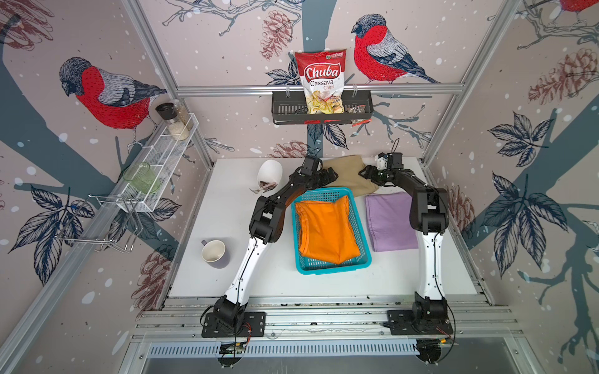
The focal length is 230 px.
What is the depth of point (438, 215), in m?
0.674
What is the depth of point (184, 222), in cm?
104.5
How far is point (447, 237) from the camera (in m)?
0.958
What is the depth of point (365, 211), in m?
1.007
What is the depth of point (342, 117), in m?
0.901
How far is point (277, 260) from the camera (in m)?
0.904
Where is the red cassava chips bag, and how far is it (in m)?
(323, 90), 0.854 m
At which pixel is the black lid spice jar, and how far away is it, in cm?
(178, 131), 84.4 cm
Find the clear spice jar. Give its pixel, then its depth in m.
(184, 114), 0.871 m
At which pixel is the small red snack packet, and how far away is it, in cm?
(366, 121), 91.8 cm
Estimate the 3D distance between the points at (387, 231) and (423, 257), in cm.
26.6
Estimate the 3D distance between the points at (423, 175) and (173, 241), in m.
1.228
